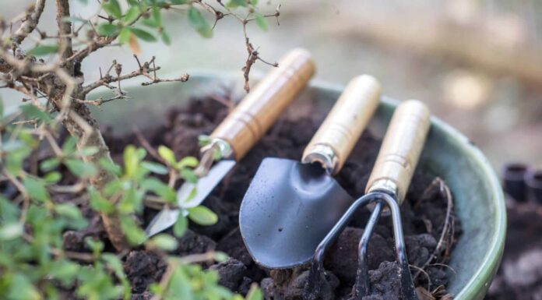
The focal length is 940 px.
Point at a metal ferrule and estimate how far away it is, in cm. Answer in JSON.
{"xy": [323, 157], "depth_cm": 68.1}
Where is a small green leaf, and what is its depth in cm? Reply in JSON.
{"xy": [43, 50], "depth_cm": 52.4}
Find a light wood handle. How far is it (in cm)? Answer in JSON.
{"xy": [265, 102], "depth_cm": 73.7}
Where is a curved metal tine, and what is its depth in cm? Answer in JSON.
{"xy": [364, 254], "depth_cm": 59.7}
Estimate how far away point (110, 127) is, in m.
0.79
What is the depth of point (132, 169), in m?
0.48
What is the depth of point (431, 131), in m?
0.73
